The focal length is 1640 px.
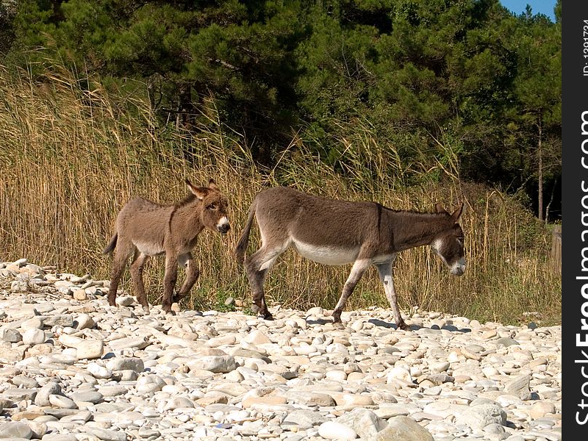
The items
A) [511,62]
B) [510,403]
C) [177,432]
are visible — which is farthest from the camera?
[511,62]

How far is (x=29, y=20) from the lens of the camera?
51.8m

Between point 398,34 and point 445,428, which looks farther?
point 398,34

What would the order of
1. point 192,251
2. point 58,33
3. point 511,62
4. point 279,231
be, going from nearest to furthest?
point 279,231, point 192,251, point 58,33, point 511,62

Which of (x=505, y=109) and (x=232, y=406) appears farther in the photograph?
(x=505, y=109)

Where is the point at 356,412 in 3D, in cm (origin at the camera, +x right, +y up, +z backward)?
(38, -118, -1007)

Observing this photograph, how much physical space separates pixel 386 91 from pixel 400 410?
1652 inches

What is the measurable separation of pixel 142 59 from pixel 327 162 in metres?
6.04

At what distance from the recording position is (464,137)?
52752 mm

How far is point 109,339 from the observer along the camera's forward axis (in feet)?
48.7

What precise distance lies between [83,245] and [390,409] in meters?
13.6

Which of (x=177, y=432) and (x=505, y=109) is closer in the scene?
(x=177, y=432)

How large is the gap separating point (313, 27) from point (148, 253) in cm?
4152

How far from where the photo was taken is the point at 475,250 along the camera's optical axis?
984 inches

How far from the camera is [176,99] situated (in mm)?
44186

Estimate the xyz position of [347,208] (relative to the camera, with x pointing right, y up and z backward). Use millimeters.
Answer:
(609, 139, -18766)

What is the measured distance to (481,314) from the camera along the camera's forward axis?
22173 millimetres

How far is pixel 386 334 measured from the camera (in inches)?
679

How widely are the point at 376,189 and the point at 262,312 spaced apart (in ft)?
27.6

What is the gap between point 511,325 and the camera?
803 inches

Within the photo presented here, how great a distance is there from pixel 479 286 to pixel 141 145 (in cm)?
555

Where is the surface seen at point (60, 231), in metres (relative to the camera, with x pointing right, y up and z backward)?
(-3.41, -0.17, -23.95)

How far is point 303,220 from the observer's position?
60.3 feet
